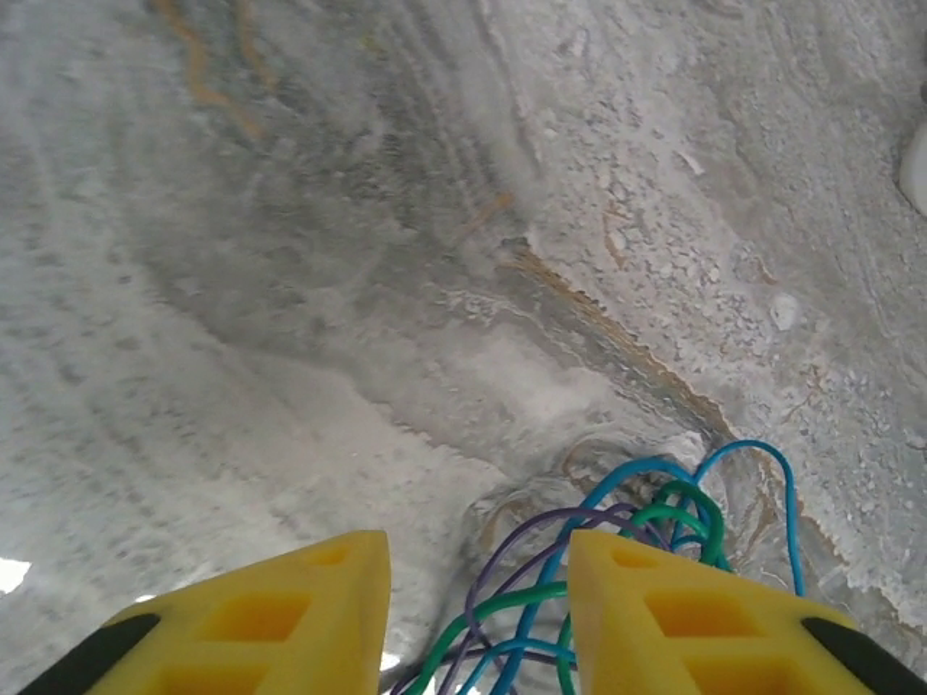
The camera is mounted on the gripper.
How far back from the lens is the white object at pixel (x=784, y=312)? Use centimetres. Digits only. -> 16
